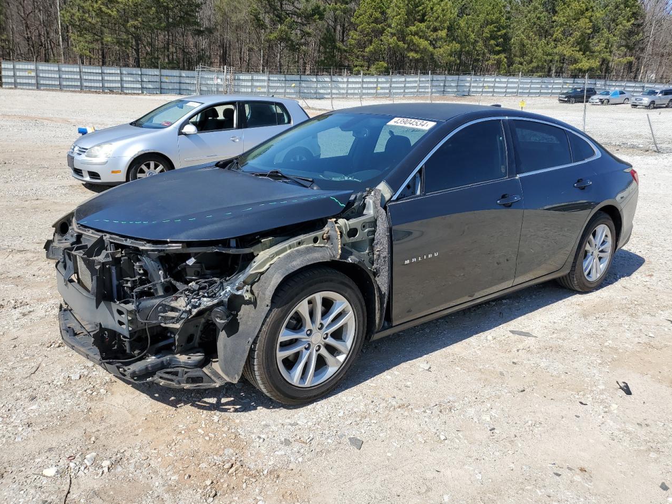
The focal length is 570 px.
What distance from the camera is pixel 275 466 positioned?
293 centimetres

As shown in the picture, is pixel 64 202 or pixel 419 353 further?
pixel 64 202

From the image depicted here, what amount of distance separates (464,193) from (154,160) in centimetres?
651

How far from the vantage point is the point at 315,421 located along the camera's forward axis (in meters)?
3.33

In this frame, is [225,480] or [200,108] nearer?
[225,480]

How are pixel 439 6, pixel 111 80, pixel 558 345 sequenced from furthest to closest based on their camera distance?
1. pixel 439 6
2. pixel 111 80
3. pixel 558 345

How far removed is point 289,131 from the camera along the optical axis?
498 centimetres

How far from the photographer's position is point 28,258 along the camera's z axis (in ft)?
19.2

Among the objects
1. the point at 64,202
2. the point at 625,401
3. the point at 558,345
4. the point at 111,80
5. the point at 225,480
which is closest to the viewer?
the point at 225,480

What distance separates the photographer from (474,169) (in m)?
4.14

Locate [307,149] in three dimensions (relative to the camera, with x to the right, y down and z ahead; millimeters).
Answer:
(-220, -803, 4459)

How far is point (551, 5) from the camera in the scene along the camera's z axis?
7268 centimetres

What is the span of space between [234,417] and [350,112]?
105 inches

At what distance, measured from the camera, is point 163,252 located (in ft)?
9.97

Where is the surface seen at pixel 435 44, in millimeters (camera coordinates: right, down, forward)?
(10881, -22655, 62143)

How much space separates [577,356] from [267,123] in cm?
749

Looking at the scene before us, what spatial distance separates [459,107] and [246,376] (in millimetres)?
2671

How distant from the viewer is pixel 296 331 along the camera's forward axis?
3285 mm

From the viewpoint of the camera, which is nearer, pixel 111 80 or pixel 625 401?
pixel 625 401

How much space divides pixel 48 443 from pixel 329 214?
198 centimetres

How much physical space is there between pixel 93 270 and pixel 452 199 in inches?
91.3

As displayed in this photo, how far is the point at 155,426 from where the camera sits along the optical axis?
3.22m

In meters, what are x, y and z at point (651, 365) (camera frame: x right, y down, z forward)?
(2.30, 0.82, 4.14)
